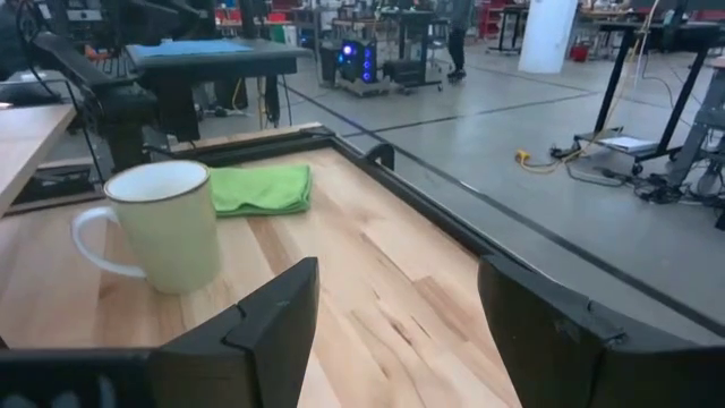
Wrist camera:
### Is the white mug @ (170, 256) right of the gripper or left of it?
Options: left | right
left

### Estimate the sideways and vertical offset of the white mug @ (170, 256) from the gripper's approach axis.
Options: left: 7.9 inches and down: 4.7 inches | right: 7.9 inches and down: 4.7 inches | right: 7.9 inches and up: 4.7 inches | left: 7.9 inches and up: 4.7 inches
left: 7.9 inches and down: 4.7 inches

